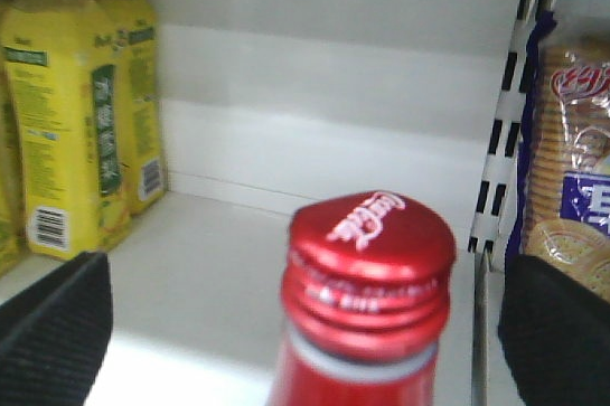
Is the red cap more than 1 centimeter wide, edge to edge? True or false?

True

